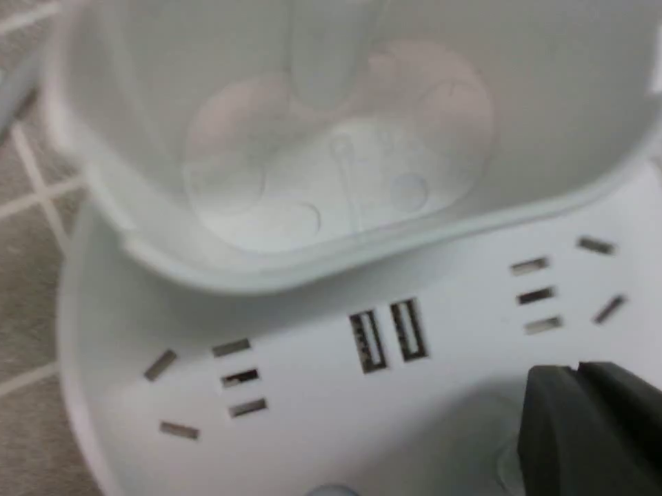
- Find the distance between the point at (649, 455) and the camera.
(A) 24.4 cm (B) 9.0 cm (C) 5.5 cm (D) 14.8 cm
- B
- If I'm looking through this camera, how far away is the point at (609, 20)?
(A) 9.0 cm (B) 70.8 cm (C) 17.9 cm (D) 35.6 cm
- A
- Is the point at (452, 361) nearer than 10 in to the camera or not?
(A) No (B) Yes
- B
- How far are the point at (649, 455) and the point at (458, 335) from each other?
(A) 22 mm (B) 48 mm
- B
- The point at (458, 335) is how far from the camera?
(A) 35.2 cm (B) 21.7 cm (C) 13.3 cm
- C
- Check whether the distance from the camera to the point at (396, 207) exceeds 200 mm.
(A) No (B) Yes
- A
